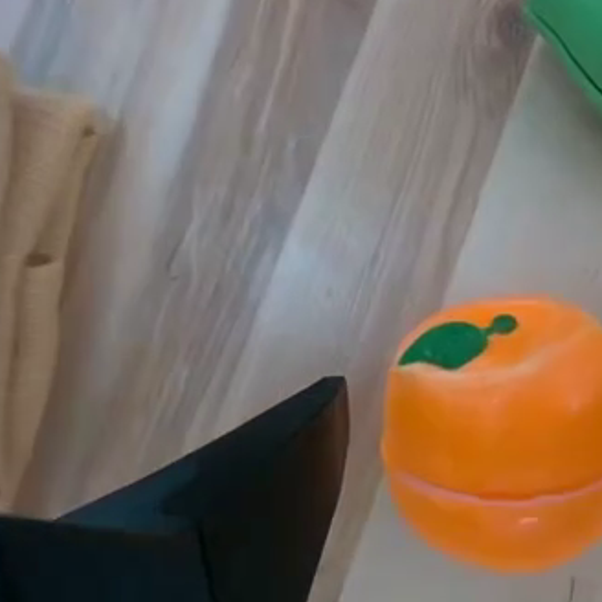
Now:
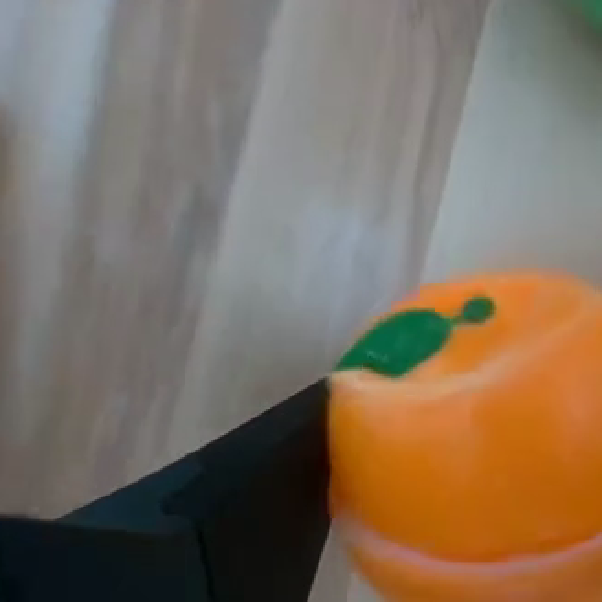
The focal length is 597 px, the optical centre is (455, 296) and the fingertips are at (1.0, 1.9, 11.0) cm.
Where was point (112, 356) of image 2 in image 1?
[185, 333]
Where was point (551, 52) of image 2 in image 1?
[562, 134]
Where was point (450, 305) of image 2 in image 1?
[482, 319]
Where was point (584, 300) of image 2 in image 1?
[582, 321]
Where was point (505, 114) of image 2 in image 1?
[522, 177]
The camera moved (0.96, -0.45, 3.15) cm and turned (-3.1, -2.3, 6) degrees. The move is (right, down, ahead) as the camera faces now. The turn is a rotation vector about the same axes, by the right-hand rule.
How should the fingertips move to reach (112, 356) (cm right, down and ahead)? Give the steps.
Same point in image 1: (185, 333)
Lens distortion: small
With the camera's turn undone = (185, 333) rotated by (3.1, 2.3, -6) degrees = (218, 327)
Parallax in x = 218 − 112 = 106 px
Pixels from centre = 218 − 455 = -237 px
Depth = (focal length × move right − pixels from centre × move ahead) ÷ parallax = (597 × 0.96 − (-237) × 3.15) ÷ 106 = (573.12 − (-746.55)) ÷ 106 = 1319.67 ÷ 106 = 12.4 cm
Right of the camera = (x − centre x) × depth ÷ focal length = (112 − 455) × 12.4 ÷ 597 = -7.1 cm
Down from the camera = (y − centre y) × depth ÷ focal length = (356 − 296) × 12.4 ÷ 597 = 1.2 cm
From the fingertips = (right, down, depth) − fingertips = (-7.1, 1.2, 12.4) − (1.0, 1.9, 11.0) = (-8.1, -0.7, 1.4) cm
If I closed now, would that point be between the fingertips? no
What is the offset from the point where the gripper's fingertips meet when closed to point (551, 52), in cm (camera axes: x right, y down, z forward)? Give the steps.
Same point in image 1: (562, 134)
Lens distortion: small
With the camera's turn undone = (562, 134) rotated by (3.1, 2.3, -6) degrees = (569, 86)
Parallax in y = 86 − 52 = 34 px
Pixels from centre = 86 − 296 = -210 px
Depth = (focal length × move down − pixels from centre × move ahead) ÷ parallax = (597 × (-0.45) − (-210) × 3.15) ÷ 34 = (-268.65 − (-661.5)) ÷ 34 = 392.85 ÷ 34 = 11.6 cm
Right of the camera = (x − centre x) × depth ÷ focal length = (551 − 455) × 11.6 ÷ 597 = 1.9 cm
Down from the camera = (y − centre y) × depth ÷ focal length = (52 − 296) × 11.6 ÷ 597 = -4.7 cm
From the fingertips = (right, down, depth) − fingertips = (1.9, -4.7, 11.6) − (1.0, 1.9, 11.0) = (0.9, -6.6, 0.6) cm
If I closed now, would that point be between the fingertips? no
